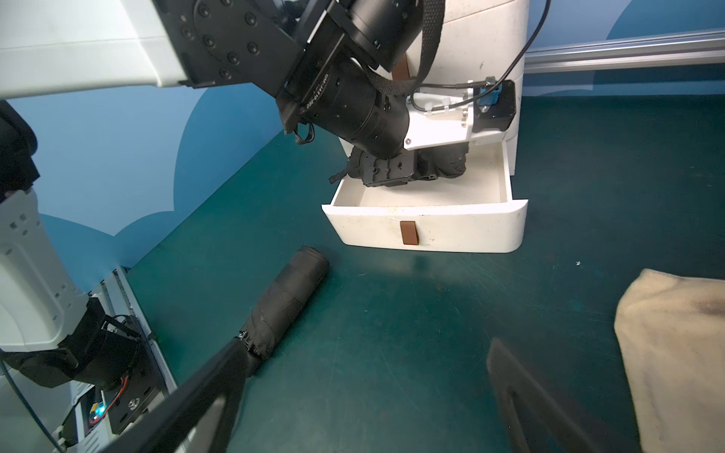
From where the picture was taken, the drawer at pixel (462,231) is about 32.7 centimetres away.
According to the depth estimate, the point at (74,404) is 41.4 centimetres from the camera.
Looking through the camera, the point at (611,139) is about 39.1 centimetres away.
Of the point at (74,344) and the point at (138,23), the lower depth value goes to the point at (138,23).
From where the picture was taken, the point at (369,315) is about 34.3 centimetres away.
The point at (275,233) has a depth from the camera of 52.7 centimetres.
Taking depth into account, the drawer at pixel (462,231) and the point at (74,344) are 53.7 centimetres apart.
